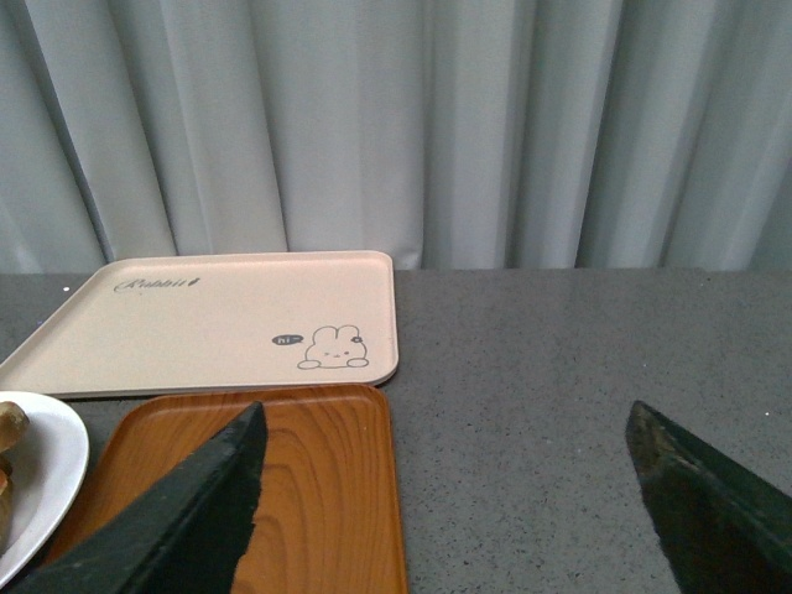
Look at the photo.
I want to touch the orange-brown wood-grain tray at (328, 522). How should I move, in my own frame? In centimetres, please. Move 5.5 cm left, 22.3 cm down and 13.5 cm forward.
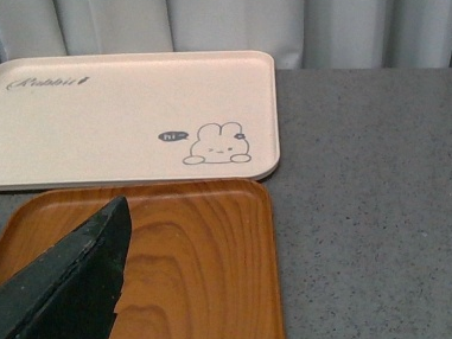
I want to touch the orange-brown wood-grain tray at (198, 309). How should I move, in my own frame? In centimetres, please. Move 6.4 cm left, 22.2 cm down and 13.6 cm forward.
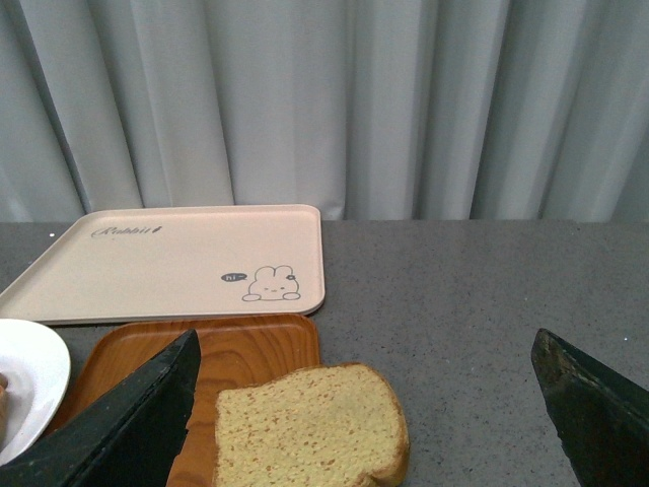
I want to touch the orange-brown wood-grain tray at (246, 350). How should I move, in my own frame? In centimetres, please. Move 8.7 cm left, 22.0 cm down and 22.0 cm forward.
